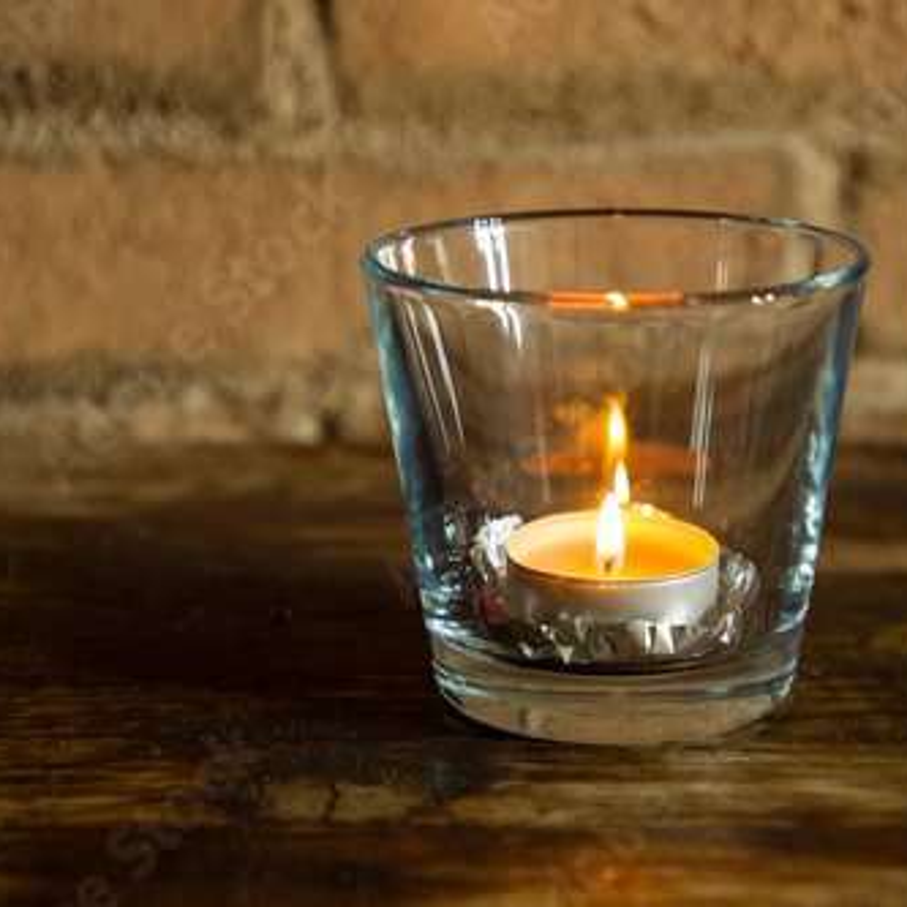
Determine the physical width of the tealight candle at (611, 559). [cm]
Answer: 3.8 centimetres
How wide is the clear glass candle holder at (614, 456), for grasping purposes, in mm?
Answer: 97 millimetres
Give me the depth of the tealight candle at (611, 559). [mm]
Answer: 419 millimetres
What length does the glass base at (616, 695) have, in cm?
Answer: 6.2 centimetres
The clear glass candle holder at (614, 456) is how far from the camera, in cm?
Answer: 42.7 centimetres
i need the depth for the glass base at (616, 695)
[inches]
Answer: 15.8 inches
